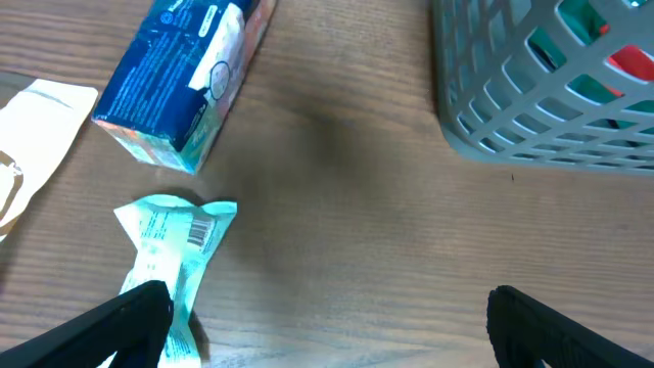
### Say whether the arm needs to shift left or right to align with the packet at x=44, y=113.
left

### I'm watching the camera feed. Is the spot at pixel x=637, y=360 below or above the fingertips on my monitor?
below

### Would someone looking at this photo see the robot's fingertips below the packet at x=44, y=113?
yes

